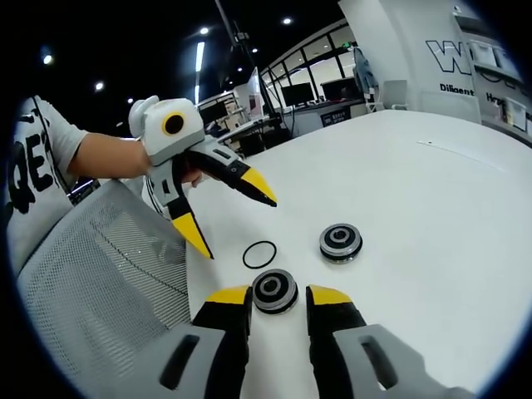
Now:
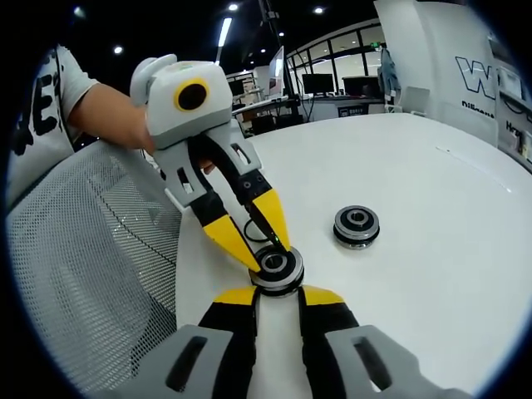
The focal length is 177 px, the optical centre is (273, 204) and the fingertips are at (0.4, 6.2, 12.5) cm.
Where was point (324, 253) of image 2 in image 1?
[314, 271]
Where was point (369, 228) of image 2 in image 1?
[352, 243]
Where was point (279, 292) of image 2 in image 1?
[277, 311]
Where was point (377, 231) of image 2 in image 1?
[360, 243]
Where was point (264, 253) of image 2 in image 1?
[262, 279]
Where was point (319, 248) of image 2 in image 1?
[309, 267]
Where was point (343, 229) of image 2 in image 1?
[328, 249]
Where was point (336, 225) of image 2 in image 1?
[321, 245]
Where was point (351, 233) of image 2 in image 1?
[335, 251]
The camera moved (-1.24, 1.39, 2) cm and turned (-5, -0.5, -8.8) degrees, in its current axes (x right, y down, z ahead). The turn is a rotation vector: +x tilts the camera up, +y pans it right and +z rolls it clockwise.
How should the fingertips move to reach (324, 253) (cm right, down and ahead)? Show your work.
Match in image 1: (314, 271)
Lens distortion: small
Without the rotation = (314, 271) rotated by (5, 0.5, 8.8) degrees = (305, 259)
Parallax in x = 305 - 324 = -19 px
Pixels from centre = 305 - 273 = 32 px
Depth = (focal length * move right - pixels from centre * move ahead) / parallax = (177 * (-1.24) - 32 * 2) / (-19) = (-219.48 - 64) / (-19) = -283.48 / (-19) = 14.9 cm
Right of the camera ~ 4.6 cm
Down from the camera ~ 4.3 cm
From the fingertips = (right, down, depth) - fingertips = (4.6, 4.3, 14.9) - (0.4, 6.2, 12.5) = (4.2, -1.9, 2.4) cm
If I closed now, would that point be between the fingertips? no
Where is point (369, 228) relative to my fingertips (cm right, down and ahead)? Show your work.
Match in image 1: (352, 243)
Lens distortion: too large to triangulate
Depth ~ 13.3 cm
Right of the camera ~ 8.2 cm
Down from the camera ~ 2.0 cm
From the fingertips = (right, down, depth) - fingertips = (8.2, 2.0, 13.3) - (0.4, 6.2, 12.5) = (7.8, -4.2, 0.8) cm
If I closed now, would that point be between the fingertips? no
